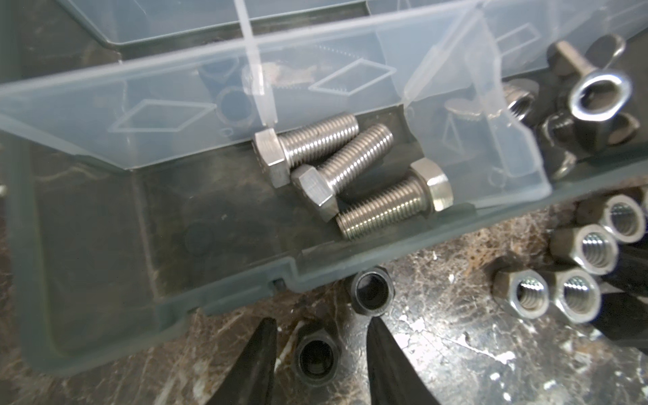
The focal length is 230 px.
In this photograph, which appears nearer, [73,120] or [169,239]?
[73,120]

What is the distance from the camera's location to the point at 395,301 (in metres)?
0.116

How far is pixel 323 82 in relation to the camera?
3.43 inches

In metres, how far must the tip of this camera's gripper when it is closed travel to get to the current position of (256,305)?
0.035

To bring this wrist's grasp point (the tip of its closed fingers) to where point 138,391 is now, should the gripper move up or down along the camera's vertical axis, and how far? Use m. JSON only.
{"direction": "down", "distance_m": 0.028}

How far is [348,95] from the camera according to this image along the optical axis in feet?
0.329

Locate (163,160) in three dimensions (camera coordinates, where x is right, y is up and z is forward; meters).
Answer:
(-0.076, 0.018, 0.109)

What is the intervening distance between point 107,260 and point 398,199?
5.42 inches

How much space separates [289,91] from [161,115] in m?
0.045

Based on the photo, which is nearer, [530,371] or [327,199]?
[327,199]

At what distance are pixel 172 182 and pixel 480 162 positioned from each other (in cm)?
13.6

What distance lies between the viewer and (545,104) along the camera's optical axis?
12.1cm

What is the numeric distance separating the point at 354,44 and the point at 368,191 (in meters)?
0.064

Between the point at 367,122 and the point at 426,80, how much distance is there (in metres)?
0.033

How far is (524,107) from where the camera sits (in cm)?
11.6

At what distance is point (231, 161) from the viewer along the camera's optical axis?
0.117m

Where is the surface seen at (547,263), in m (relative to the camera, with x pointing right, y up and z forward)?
(0.125, -0.032, 0.126)

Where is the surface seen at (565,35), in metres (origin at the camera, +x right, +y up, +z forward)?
(0.117, 0.074, 0.109)

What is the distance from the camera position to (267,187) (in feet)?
0.384

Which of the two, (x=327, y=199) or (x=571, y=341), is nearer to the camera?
(x=327, y=199)

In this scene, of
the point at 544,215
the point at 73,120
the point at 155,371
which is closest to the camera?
the point at 73,120

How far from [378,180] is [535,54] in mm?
101

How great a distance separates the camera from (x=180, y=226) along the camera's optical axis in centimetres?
11.0

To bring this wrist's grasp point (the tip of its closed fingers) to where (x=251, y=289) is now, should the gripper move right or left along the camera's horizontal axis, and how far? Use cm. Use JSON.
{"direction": "left", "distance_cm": 1.9}

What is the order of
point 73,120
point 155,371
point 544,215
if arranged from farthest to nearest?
point 544,215 → point 155,371 → point 73,120

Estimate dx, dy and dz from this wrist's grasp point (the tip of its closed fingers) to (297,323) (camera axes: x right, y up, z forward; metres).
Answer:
(-0.011, -0.005, 0.017)

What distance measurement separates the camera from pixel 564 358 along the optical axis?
4.69 inches
